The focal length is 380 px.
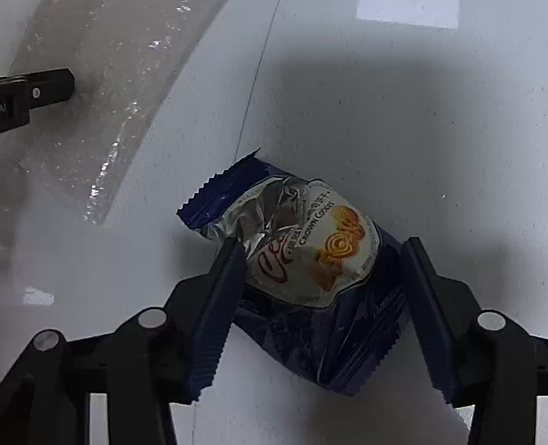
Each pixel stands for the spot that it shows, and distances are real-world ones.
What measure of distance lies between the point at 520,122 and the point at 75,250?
0.714ft

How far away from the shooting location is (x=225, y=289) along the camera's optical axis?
96mm

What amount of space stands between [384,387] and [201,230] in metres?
0.089

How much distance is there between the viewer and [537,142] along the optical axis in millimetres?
125

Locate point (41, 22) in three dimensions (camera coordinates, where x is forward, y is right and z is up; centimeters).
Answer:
(21.9, -18.8, 14.0)

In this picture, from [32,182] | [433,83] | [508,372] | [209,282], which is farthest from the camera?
[32,182]

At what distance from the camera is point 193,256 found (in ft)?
0.514

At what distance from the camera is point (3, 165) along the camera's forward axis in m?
0.202

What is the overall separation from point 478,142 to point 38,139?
9.33 inches

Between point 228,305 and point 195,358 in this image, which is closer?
point 195,358

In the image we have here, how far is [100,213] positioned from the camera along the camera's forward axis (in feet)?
0.567

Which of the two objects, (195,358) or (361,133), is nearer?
(195,358)

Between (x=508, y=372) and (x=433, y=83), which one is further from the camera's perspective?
(x=433, y=83)

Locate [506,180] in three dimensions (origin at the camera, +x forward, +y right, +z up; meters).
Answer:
(0.127, 0.091, 0.014)

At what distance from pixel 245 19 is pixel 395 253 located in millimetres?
135

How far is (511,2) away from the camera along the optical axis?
134 millimetres

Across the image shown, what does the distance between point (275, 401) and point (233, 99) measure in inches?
5.14

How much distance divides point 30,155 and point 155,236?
4.39 inches

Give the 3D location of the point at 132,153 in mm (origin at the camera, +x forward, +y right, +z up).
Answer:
(172, -69, 31)

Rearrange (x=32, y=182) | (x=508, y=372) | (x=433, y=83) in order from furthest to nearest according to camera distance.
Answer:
(x=32, y=182)
(x=433, y=83)
(x=508, y=372)

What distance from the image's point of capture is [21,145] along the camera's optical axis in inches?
7.82

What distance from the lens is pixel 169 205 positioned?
163 millimetres

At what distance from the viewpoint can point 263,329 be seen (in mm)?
113
